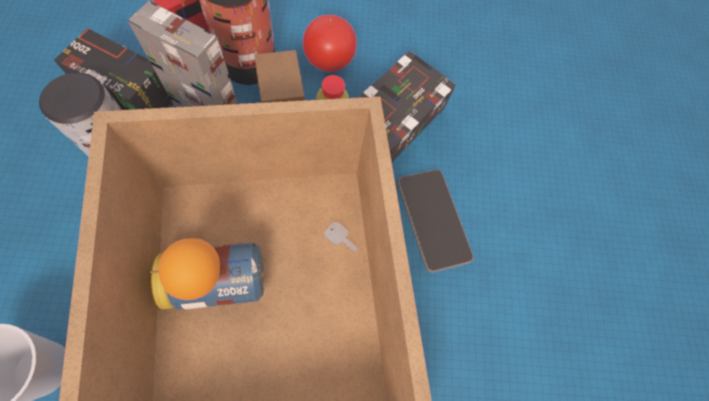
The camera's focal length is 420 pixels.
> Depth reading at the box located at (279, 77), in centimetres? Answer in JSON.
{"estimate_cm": 57.2}
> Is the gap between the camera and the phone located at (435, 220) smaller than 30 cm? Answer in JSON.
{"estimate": false}
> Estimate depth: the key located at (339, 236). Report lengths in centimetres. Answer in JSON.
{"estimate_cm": 57.3}
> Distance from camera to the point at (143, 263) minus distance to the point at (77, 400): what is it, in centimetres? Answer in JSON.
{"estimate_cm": 15.5}
